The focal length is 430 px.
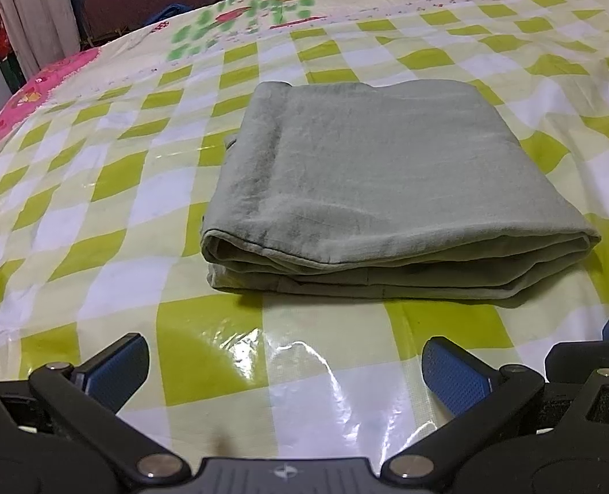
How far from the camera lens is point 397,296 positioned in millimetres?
201

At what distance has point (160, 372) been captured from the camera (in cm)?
20.1

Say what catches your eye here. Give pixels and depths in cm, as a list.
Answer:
- glossy green-and-white checked plastic sheet (120, 185): 36.7 cm

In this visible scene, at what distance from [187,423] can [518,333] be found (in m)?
0.159

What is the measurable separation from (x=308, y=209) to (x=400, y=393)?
99mm

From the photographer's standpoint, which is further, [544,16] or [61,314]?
[544,16]

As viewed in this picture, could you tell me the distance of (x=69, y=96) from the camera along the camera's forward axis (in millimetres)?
752

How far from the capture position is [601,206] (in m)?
0.213

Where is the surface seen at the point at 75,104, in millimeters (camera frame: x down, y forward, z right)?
(-251, 641, -402)

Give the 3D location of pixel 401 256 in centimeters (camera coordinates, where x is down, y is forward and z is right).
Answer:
(0.4, 18.7, 4.3)

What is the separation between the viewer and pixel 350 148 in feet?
0.880

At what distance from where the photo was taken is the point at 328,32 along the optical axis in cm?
59.3

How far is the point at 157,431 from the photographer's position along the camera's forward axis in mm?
182

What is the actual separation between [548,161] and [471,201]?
0.098m

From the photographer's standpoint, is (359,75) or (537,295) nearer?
(537,295)

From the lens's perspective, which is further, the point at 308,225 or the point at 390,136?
the point at 390,136

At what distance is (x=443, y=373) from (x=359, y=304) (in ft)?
0.280

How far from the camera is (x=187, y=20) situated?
102.5 centimetres
